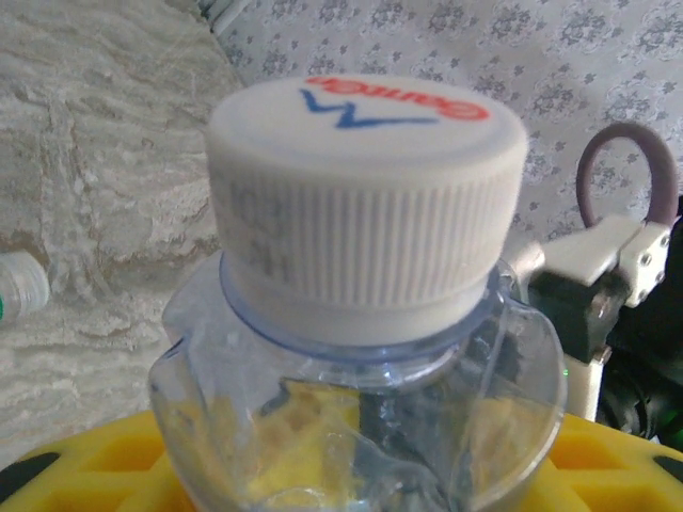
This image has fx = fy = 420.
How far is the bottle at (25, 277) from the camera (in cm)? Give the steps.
Physical size ≈ 4.0 cm
Endpoints: (25, 252), (25, 315)
Apparent size = 315 - 252 = 63 px
Depth = focal length * physical size / apparent size = 420 * 4.0 / 63 = 26.7 cm
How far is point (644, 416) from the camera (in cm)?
18.9
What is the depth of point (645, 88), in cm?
50.8
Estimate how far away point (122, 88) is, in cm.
44.5
